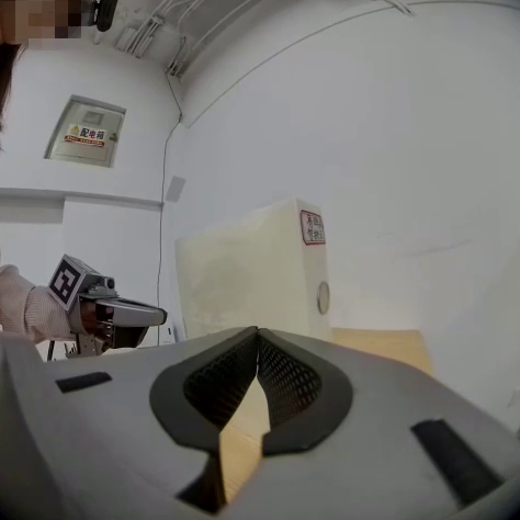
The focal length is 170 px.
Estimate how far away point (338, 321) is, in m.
0.496
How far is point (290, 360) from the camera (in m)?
0.077
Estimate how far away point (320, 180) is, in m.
0.530
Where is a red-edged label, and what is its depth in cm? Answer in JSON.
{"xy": [313, 226], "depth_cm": 13.4}
